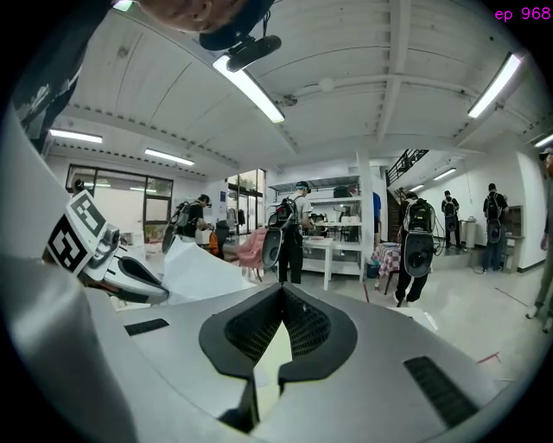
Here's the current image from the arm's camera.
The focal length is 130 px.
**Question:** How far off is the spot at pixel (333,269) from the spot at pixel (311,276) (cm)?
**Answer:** 45 cm

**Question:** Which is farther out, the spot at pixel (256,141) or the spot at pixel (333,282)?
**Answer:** the spot at pixel (256,141)

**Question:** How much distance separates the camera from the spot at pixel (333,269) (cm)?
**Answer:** 221 cm

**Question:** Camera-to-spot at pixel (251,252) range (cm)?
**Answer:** 249 cm

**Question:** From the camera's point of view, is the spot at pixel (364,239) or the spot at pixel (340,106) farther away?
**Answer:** the spot at pixel (364,239)

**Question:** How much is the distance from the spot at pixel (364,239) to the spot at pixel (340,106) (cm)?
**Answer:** 229 cm

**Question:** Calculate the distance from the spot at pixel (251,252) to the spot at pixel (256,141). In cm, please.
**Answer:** 243 cm

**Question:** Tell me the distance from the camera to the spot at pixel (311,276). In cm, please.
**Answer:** 236 cm

